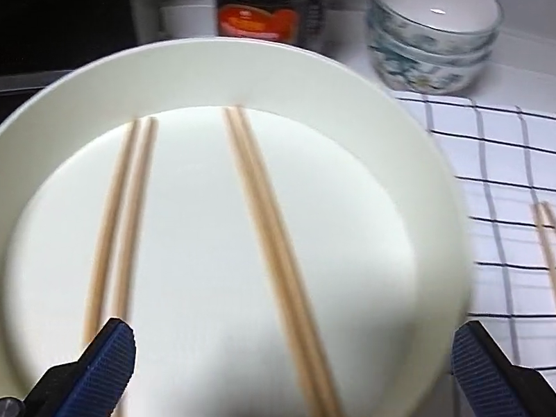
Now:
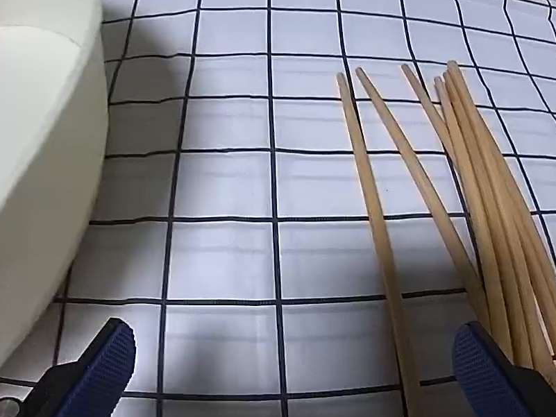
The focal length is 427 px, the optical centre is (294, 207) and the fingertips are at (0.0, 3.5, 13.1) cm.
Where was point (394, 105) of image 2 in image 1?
out of view
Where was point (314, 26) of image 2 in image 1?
[512, 159]
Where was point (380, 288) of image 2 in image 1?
out of view
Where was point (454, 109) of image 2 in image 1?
out of view
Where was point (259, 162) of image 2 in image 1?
[496, 273]
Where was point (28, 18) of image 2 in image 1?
[287, 110]
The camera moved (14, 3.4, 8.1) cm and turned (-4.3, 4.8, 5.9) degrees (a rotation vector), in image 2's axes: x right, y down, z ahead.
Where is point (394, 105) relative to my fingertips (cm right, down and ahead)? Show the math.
Same point in image 1: out of view, so can't triangulate
Estimated depth ~ 23.8 cm
Right of the camera ~ 5.8 cm
Down from the camera ~ -6.0 cm
Offset = (right, down, depth) - fingertips = (5.8, -6.0, 23.8) - (0.0, 3.5, 13.1) = (5.8, -9.5, 10.7) cm
If I closed now, would that point be between the fingertips? no
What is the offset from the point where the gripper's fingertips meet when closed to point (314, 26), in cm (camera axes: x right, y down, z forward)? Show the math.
Same point in image 1: (512, 159)
Lens distortion: too large to triangulate
Estimated depth ~ 26.3 cm
Right of the camera ~ 1.3 cm
Down from the camera ~ -11.9 cm
Offset = (right, down, depth) - fingertips = (1.3, -11.9, 26.3) - (0.0, 3.5, 13.1) = (1.3, -15.4, 13.2) cm
If I closed now, would that point be between the fingertips? no
